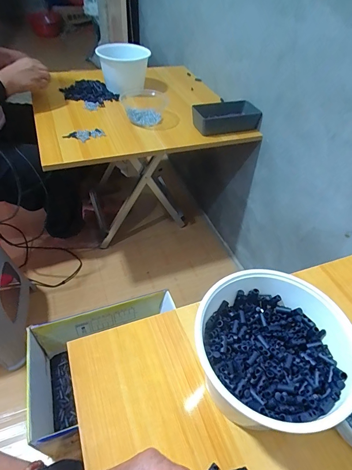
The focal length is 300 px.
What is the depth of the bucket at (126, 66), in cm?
99.3
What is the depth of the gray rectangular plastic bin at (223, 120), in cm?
86.6
